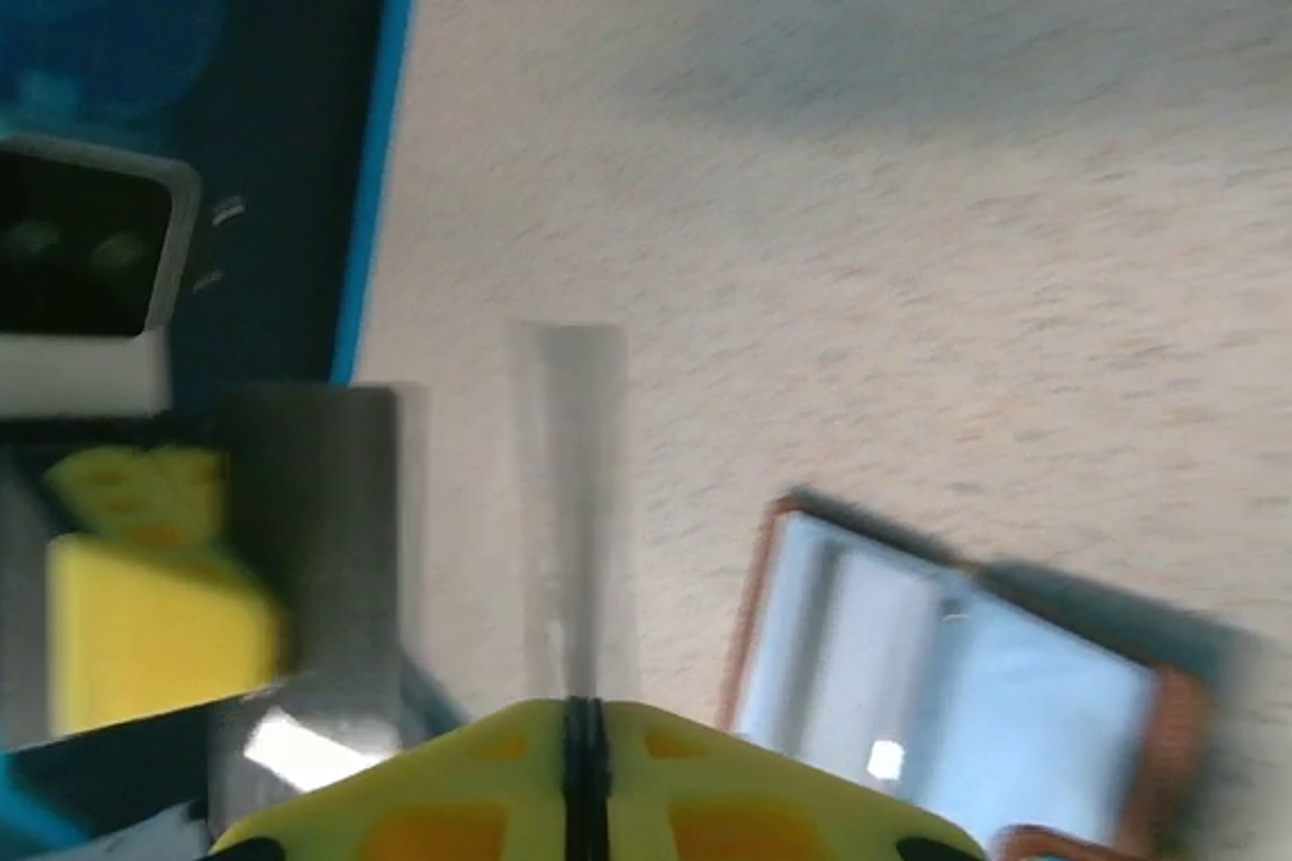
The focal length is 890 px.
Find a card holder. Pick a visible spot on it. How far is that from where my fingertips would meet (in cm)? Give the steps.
Where the fingertips would meet: at (585, 744), depth ≈ 9.3 cm
Card holder: at (888, 667), depth ≈ 29.6 cm
Ahead = object depth − fingertip depth = 29.6 − 9.3 = 20.3 cm
Right of the fingertips ≈ 10.5 cm
Down from the fingertips ≈ 5.0 cm
Distance = √(ahead² + right² + down²) = √(20.3² + 10.5² + 5.0²) = 23.4 cm
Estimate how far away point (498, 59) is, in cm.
55.1
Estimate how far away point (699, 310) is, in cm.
39.5
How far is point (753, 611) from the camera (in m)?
0.356
